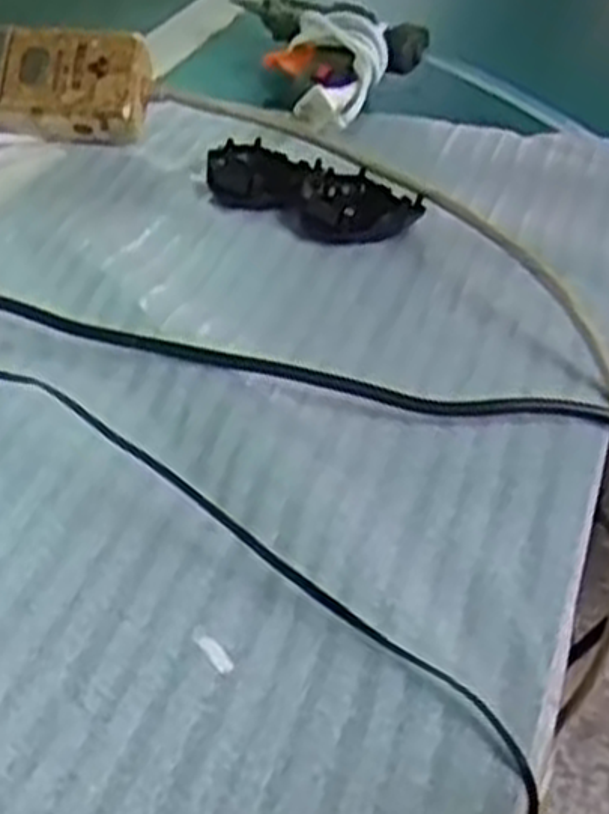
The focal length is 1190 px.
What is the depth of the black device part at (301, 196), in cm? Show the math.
Edge pixels: (207, 154), (418, 218)
True span ~ 10.8 cm
Apparent span = sqrt((418 - 207)**2 + (218 - 154)**2) = 220 px
Depth = focal length * true span / apparent span = 1190 * 10.8 / 220 = 58.4 cm
